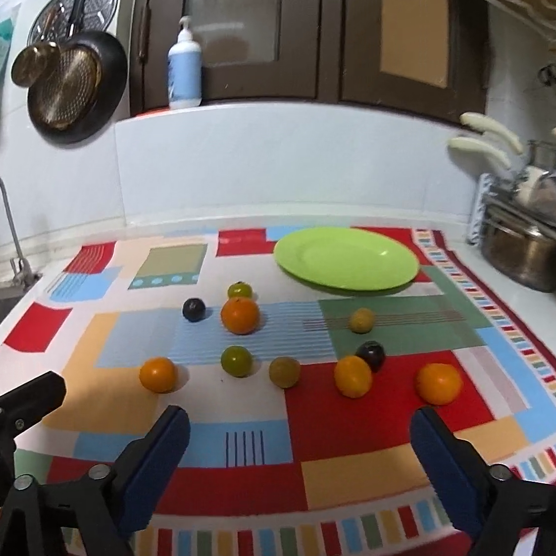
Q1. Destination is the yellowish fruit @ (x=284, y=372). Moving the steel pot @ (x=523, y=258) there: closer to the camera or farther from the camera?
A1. Closer

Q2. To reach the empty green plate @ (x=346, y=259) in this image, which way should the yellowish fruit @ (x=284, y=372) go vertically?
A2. Up

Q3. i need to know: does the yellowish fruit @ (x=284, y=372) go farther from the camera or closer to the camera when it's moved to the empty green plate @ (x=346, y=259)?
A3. Farther

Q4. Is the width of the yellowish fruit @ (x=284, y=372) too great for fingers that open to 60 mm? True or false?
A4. False

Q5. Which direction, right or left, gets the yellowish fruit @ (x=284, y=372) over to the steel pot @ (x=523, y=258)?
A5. Right

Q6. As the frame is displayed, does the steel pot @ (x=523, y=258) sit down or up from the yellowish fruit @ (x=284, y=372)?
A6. Up

